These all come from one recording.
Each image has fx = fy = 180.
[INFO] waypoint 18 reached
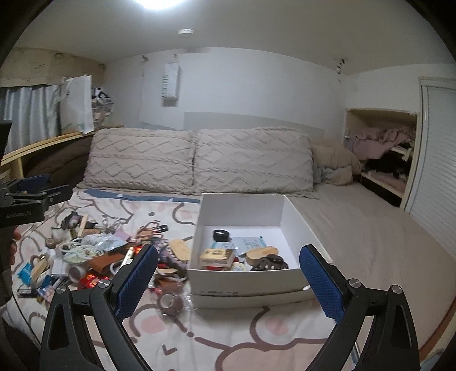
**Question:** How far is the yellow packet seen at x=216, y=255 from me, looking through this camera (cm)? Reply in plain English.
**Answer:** 38.2 cm from the camera.

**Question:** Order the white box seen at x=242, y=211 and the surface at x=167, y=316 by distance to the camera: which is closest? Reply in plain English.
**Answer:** The surface at x=167, y=316 is the nearer one.

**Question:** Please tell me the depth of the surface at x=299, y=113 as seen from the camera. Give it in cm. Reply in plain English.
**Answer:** The surface at x=299, y=113 sits about 122.5 cm away.

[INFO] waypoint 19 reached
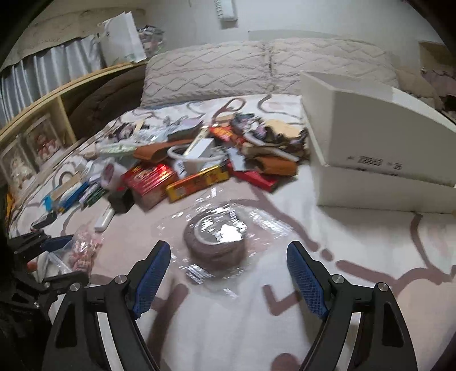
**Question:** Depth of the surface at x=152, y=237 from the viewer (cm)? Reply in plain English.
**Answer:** Close to 16.0 cm.

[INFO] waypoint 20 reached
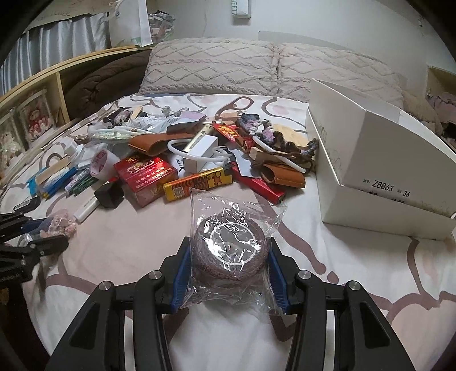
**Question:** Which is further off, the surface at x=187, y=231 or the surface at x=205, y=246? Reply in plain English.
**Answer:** My answer is the surface at x=187, y=231.

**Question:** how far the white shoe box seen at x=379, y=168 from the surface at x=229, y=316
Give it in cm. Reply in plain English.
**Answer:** It's about 15.9 cm.

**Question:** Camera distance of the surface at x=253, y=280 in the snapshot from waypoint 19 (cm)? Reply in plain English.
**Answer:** The camera is 11.4 cm from the surface at x=253, y=280 in the snapshot from waypoint 19.

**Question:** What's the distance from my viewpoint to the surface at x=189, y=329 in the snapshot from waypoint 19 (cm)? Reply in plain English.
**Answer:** That's 8.9 cm.

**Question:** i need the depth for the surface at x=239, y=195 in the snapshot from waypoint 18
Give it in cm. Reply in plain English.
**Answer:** The depth is 52.8 cm.

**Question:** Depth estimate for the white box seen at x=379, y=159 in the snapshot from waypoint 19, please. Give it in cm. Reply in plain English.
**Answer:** Estimated at 11.2 cm.

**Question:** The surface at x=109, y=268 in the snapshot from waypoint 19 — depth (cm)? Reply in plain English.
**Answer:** Around 13.2 cm.

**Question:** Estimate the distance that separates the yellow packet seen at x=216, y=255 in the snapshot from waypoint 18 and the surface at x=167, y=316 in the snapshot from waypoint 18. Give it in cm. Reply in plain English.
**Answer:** Approximately 17.7 cm.

